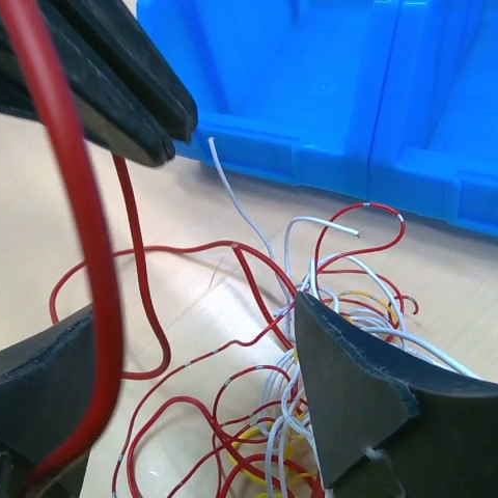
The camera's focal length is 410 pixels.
Sideways distance, fingertips to the blue bin at pixel (282, 75)? Say it as you would aloud.

Right: fifty-nine millimetres

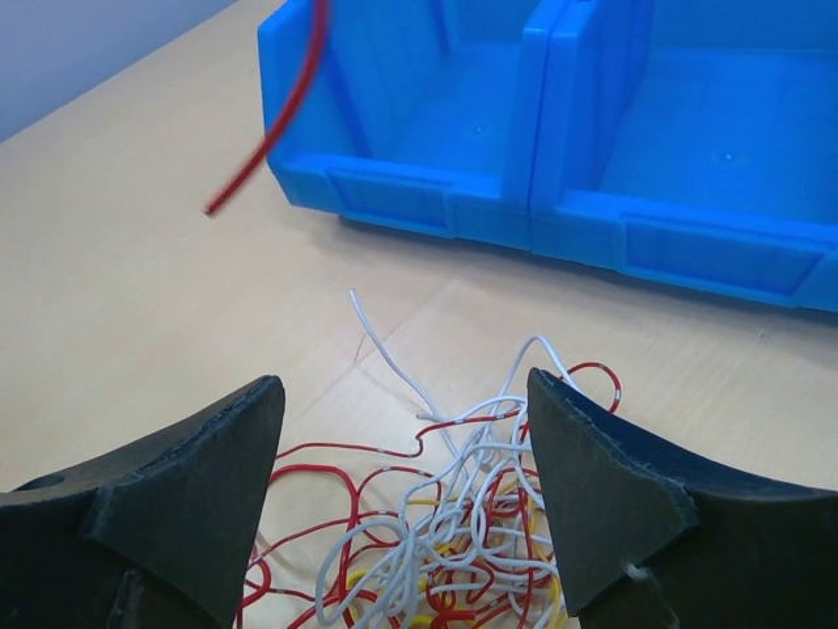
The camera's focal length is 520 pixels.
Sideways distance, fingertips to the blue bin at pixel (642, 138)? Say it as you would aloud.

Right: one hundred forty-one millimetres

